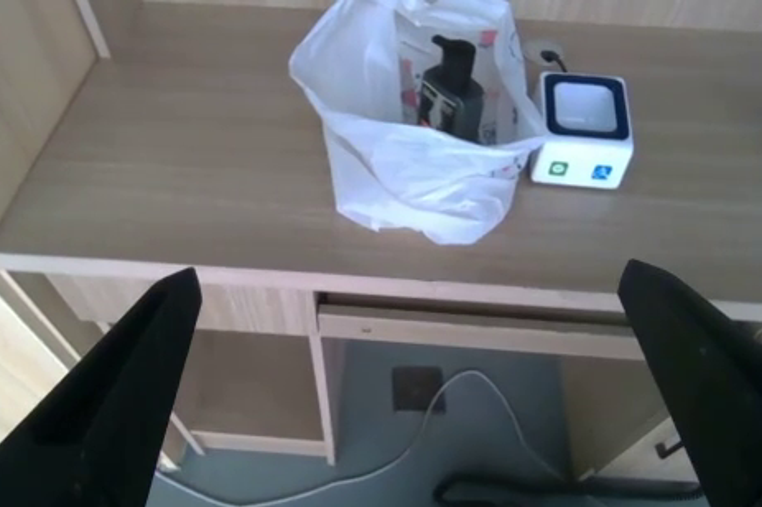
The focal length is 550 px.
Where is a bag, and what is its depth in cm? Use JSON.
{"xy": [428, 181], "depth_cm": 47.9}
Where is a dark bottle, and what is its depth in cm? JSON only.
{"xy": [450, 91], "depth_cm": 50.7}
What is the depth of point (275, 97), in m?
0.656
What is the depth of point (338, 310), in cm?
59.4
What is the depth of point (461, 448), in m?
1.116
